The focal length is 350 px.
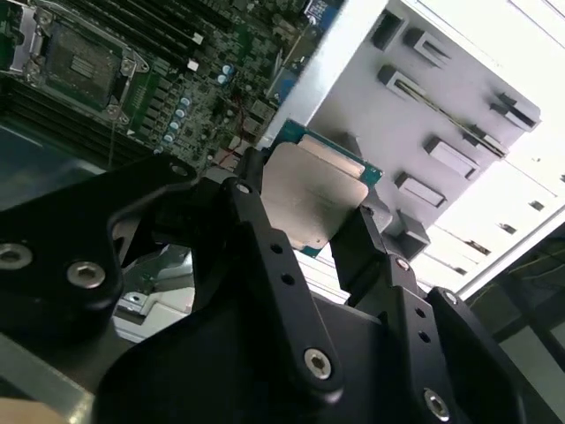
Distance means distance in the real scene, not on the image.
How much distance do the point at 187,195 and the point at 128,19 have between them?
261mm

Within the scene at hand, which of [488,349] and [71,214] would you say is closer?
[71,214]

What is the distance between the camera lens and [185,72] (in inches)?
12.27

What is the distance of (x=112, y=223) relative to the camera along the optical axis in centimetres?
7.4

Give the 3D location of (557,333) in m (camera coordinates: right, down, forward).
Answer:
(1.029, 0.459, 1.287)

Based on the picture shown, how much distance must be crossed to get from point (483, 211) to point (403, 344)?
1.293 feet

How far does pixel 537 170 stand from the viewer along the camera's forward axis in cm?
38.1

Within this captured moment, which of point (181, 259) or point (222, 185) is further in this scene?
point (181, 259)

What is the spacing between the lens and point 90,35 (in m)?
0.294

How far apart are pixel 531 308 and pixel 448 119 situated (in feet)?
4.574

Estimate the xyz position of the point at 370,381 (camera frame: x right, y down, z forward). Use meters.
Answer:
(0.018, 0.035, 0.072)

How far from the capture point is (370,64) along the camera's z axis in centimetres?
31.7

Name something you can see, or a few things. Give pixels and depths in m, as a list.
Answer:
- cpu (313, 200): 0.143 m

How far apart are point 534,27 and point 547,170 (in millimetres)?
156

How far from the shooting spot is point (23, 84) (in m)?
0.317

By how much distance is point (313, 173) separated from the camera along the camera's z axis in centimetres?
13.6

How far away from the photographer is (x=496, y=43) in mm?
311

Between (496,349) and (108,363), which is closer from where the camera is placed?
(108,363)
